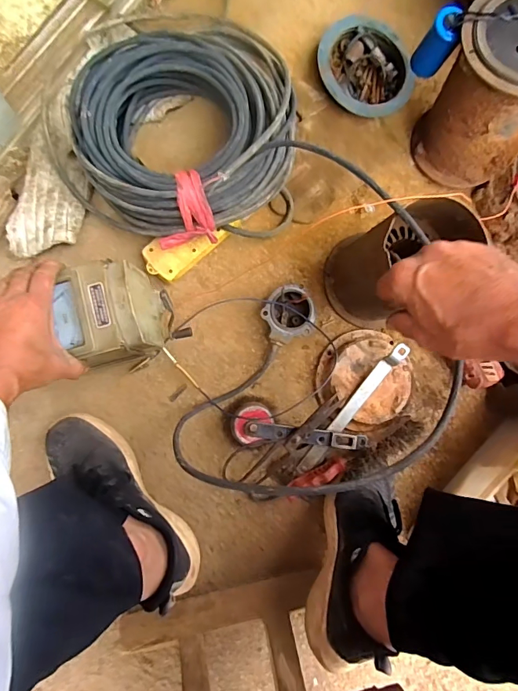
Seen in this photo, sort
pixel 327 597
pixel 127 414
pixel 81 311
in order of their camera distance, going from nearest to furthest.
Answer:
1. pixel 81 311
2. pixel 327 597
3. pixel 127 414

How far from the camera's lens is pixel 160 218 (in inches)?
21.96

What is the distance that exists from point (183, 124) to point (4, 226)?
1.005 ft

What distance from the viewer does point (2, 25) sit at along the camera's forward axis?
2.184 feet

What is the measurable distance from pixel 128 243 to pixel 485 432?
0.625 meters

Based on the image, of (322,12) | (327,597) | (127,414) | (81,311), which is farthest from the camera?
(322,12)

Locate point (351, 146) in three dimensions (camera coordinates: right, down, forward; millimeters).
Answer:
(144, -307, 654)

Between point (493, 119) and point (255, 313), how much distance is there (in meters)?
0.399

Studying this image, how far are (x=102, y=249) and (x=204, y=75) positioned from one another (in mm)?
276

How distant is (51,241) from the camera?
58.7 cm

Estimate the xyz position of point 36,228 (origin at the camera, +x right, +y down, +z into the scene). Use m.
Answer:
(-0.314, -0.165, 0.597)

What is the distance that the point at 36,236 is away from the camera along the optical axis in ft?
1.955

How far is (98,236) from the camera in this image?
61.3 centimetres

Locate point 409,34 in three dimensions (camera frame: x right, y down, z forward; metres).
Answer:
(0.243, -0.502, 0.682)

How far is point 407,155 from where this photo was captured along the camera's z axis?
67.7 centimetres

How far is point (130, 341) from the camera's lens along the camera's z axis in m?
0.473

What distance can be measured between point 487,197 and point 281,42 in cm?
40.7

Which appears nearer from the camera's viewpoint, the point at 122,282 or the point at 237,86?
the point at 122,282

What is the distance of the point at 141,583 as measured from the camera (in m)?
0.471

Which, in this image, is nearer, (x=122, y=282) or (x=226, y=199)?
(x=122, y=282)

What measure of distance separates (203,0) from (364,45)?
0.277m

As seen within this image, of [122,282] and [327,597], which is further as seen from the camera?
[327,597]

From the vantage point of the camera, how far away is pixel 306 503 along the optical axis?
640mm
